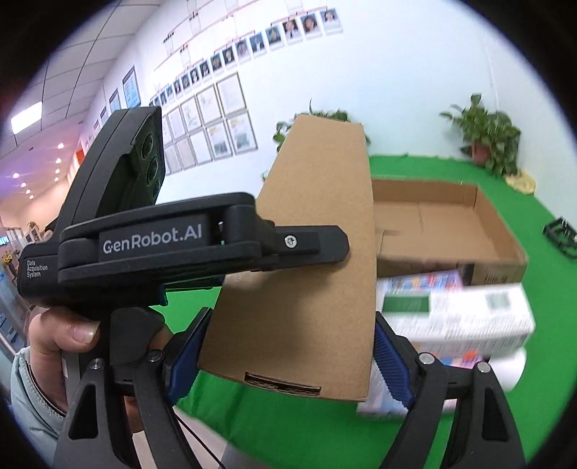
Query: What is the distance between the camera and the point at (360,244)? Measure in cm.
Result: 11.9
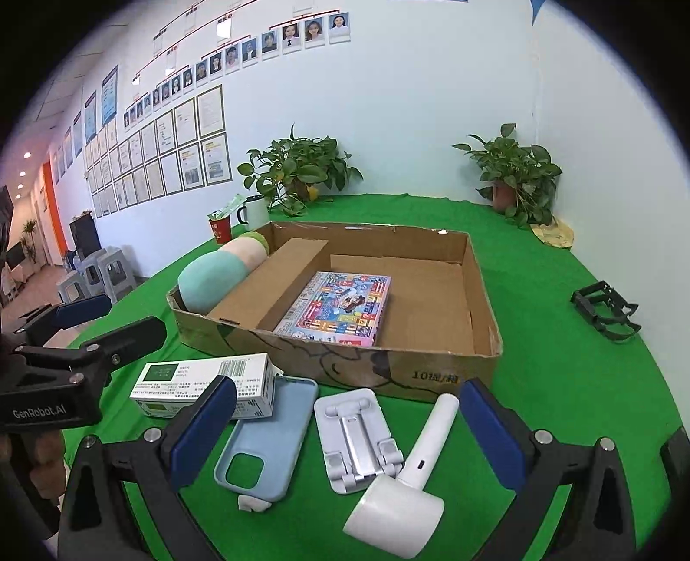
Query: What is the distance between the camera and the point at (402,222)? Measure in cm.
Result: 81.2
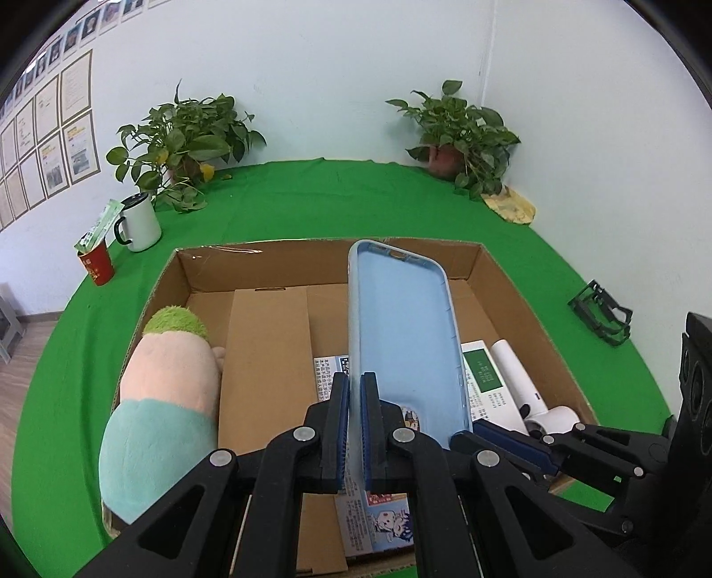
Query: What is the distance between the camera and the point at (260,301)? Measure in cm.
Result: 26.5
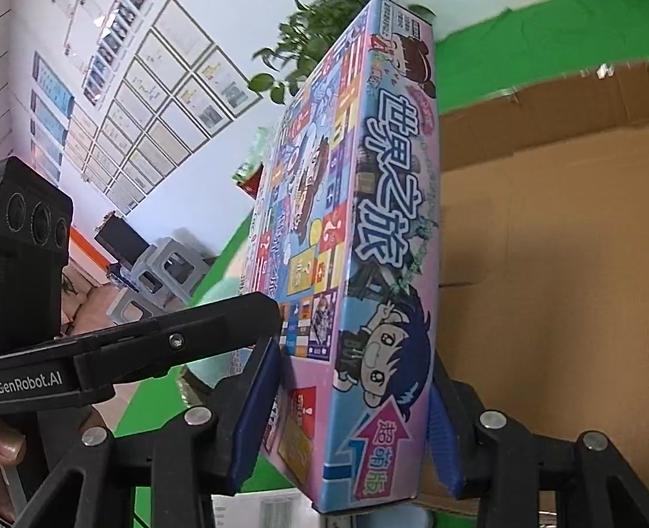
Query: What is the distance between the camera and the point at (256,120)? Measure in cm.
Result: 141.4
